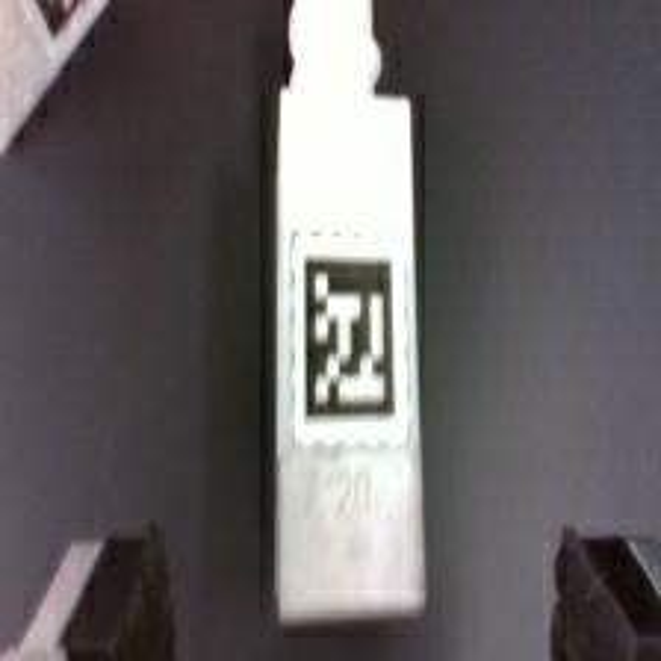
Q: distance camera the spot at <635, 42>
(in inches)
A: 6.3 in
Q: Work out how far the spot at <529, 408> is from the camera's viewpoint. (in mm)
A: 139 mm
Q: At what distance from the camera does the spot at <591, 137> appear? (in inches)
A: 6.0 in
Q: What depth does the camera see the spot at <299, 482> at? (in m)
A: 0.096 m
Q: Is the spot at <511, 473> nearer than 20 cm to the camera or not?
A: yes
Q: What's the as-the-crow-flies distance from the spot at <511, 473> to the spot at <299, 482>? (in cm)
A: 7.1 cm
